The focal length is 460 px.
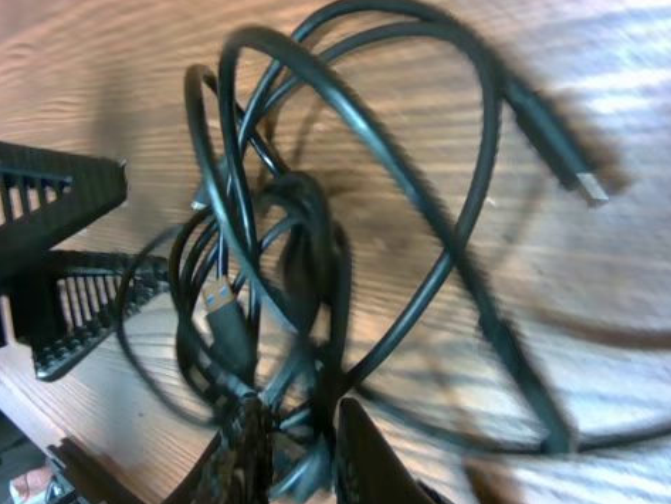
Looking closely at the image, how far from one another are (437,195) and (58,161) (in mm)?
119

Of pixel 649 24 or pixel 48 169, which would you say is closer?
pixel 649 24

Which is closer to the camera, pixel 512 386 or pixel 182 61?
pixel 512 386

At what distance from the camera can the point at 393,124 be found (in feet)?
0.50

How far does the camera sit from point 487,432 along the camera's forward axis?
0.516 ft

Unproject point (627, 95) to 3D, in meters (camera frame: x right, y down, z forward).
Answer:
(0.070, -0.037, 0.113)

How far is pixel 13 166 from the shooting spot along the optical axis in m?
0.13

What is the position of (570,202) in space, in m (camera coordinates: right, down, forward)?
(0.063, -0.013, 0.126)

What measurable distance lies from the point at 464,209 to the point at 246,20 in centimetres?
11.7

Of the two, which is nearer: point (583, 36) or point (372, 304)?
point (583, 36)

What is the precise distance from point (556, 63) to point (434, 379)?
106 mm

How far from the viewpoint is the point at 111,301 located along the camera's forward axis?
0.746ft

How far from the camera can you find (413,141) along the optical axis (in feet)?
0.49

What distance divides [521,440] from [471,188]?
8.3 centimetres

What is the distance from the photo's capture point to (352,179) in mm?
167

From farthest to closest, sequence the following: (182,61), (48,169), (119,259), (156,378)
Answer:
(156,378) → (119,259) → (182,61) → (48,169)

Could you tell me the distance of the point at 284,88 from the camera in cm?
17.3

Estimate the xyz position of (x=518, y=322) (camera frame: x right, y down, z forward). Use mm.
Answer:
(55, 21, 142)

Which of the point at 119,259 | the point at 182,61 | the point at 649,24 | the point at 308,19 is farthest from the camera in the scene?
the point at 119,259

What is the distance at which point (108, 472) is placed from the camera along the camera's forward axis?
0.40m

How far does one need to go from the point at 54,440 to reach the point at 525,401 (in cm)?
52.8

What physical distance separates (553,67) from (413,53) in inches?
1.63

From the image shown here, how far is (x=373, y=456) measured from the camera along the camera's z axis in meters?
0.07
